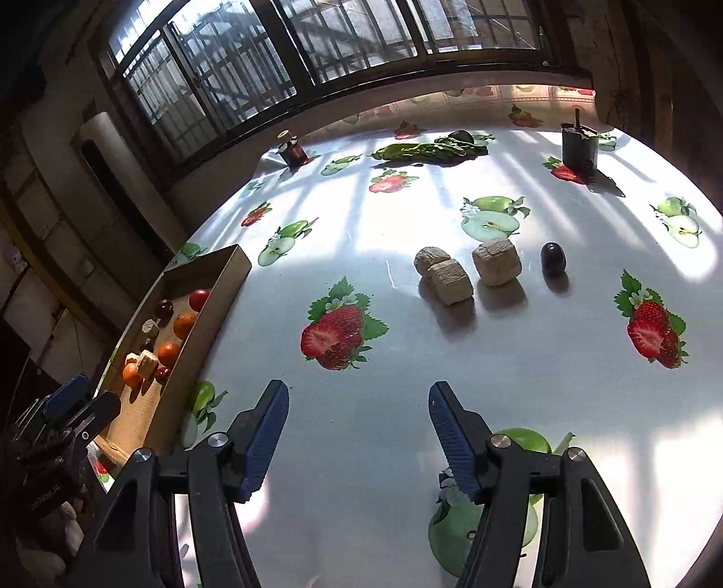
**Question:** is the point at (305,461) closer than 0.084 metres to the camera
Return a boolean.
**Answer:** false

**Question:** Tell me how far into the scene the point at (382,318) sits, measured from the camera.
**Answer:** around 0.218 metres

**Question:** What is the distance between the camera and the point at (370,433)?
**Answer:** around 0.162 metres

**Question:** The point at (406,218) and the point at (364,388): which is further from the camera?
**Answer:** the point at (406,218)

